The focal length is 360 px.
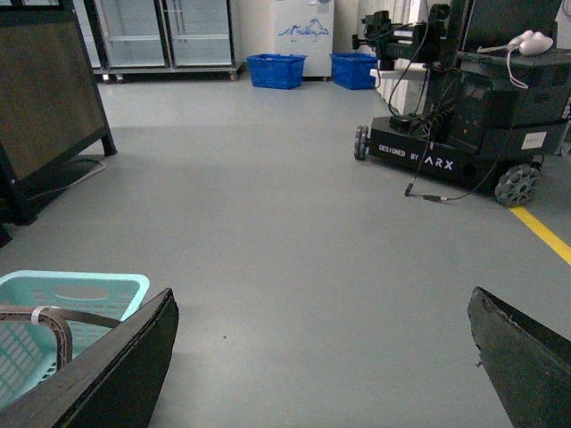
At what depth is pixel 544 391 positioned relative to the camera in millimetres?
73

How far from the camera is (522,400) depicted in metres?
0.080

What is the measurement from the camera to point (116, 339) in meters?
0.076

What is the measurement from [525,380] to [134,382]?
3.41 inches

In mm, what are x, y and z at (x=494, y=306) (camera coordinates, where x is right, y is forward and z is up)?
(53, 89, -22)

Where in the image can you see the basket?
(80, 291)

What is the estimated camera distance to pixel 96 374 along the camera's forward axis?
0.067 meters

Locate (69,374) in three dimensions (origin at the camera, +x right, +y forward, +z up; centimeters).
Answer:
(-4.1, 6.7, -3.0)

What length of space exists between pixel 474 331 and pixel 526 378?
0.020 m

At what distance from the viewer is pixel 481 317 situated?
0.304ft

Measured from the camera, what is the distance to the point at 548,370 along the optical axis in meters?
0.072

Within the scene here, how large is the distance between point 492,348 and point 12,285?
0.773 meters

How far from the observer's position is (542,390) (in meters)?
0.074

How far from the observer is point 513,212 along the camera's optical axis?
3.861ft

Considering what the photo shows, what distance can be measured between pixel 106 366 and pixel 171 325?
0.026 metres
